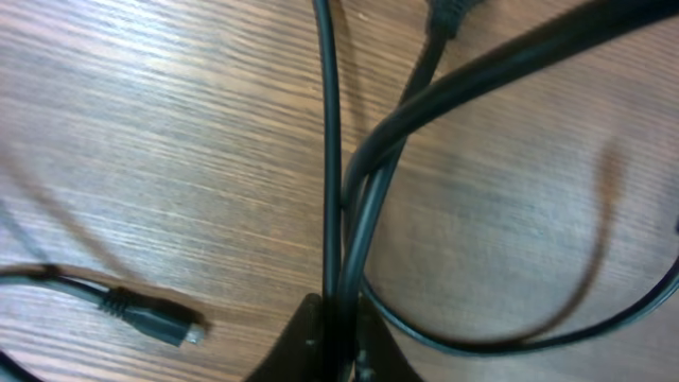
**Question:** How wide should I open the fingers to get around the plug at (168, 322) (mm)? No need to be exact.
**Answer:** 16 mm.

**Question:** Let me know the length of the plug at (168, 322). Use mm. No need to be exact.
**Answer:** 46 mm.

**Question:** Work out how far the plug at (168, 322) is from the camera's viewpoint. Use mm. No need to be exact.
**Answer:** 152 mm.

